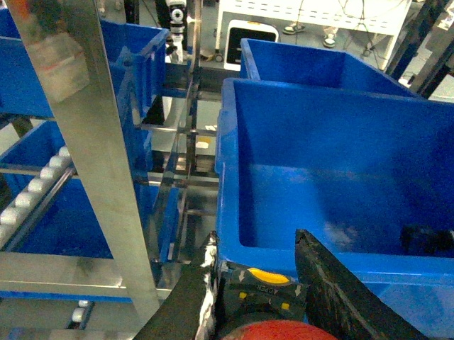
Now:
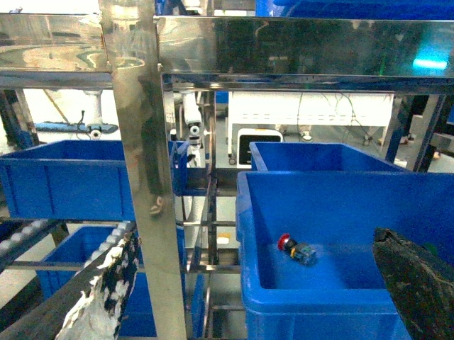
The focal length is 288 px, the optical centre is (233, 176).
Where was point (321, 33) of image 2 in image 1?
out of view
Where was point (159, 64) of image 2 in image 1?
out of view
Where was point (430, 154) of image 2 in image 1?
[442, 75]
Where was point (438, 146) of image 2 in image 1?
[453, 68]
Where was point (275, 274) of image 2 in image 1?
[254, 198]
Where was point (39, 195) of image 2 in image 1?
out of view
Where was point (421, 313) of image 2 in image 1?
on the gripper
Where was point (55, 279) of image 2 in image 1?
[20, 176]
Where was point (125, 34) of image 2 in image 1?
out of view
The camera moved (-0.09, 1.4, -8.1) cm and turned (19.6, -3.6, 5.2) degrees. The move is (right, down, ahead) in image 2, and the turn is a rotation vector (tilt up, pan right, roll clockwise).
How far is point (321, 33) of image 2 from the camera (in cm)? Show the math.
Same point in image 1: out of view, so can't triangulate
Depth by eye: about 19.2 cm
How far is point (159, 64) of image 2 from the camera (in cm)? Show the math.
Same point in image 1: out of view, so can't triangulate
Depth by eye: about 19.8 cm
